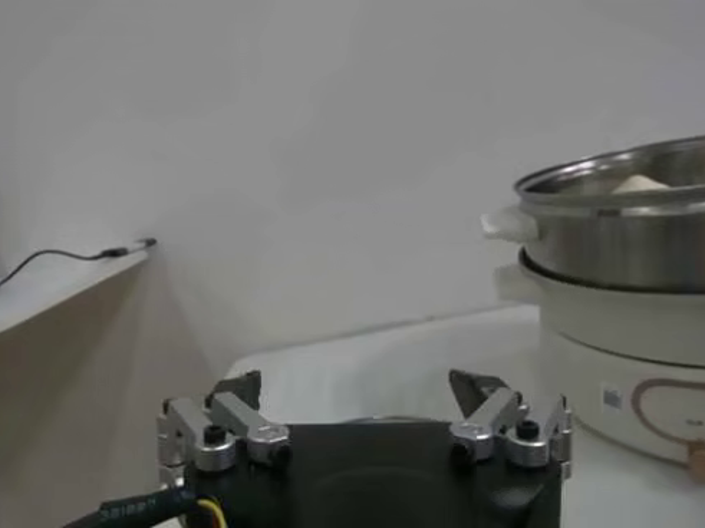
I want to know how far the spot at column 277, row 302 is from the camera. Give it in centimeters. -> About 76.3 centimeters from the camera.
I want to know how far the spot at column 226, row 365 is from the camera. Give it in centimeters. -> About 79.1 centimeters from the camera.
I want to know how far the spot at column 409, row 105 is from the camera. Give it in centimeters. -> About 68.9 centimeters from the camera.
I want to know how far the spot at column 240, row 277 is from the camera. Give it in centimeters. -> About 75.6 centimeters from the camera.
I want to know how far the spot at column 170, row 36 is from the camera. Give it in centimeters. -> About 67.7 centimeters from the camera.
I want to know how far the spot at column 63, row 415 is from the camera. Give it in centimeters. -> About 82.2 centimeters from the camera.
